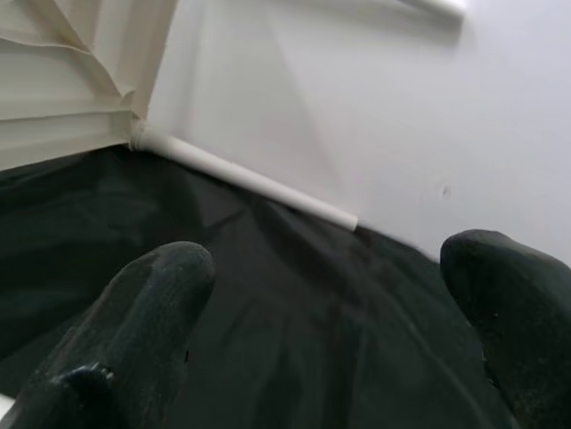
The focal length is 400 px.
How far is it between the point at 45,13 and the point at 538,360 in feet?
1.430

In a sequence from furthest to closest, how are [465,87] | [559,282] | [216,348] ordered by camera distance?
[465,87] → [216,348] → [559,282]

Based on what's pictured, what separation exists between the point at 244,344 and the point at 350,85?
420 millimetres

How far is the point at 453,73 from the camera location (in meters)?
0.535

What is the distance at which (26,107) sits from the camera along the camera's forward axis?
38.2 centimetres

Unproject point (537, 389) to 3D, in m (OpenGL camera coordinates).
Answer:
(0.043, -0.030, -0.067)

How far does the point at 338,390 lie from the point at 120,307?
24.6 cm

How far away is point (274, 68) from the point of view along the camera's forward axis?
59.8 cm

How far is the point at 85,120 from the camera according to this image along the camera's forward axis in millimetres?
473

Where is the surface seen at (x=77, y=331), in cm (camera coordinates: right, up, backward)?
(-3.2, -1.8, -6.2)

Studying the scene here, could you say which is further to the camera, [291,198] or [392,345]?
[291,198]

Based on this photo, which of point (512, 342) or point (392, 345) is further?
point (392, 345)

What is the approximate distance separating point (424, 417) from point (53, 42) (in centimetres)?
45.3

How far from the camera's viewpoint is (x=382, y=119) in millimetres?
572

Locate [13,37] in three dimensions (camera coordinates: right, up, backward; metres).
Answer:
(-0.229, 0.148, -0.335)

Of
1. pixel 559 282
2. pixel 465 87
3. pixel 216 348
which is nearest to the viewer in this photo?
pixel 559 282

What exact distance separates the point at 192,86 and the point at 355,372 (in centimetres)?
51.1

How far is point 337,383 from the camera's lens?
28.3cm

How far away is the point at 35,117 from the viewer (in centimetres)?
40.1

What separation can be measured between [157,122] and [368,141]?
0.349 meters

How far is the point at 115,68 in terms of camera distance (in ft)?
1.597

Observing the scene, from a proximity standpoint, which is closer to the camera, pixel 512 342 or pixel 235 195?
pixel 512 342

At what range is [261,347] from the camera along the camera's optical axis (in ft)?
0.961
